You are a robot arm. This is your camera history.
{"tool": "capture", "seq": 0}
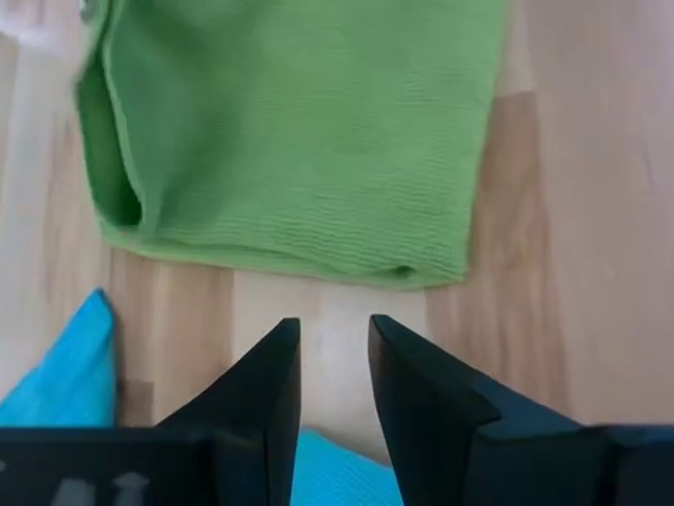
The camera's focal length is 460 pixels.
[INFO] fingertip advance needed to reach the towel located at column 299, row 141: 12 centimeters
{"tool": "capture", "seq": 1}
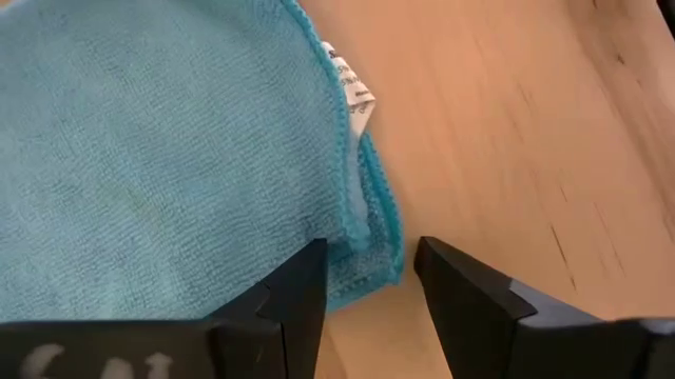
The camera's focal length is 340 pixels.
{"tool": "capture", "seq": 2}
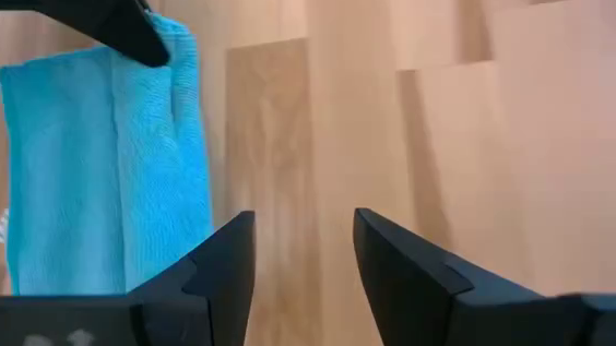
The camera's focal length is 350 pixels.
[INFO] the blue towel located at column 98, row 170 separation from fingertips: 13 centimeters
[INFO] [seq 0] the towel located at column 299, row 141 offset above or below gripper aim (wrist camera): 3 centimeters up
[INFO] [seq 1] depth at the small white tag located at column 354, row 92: 11 centimeters
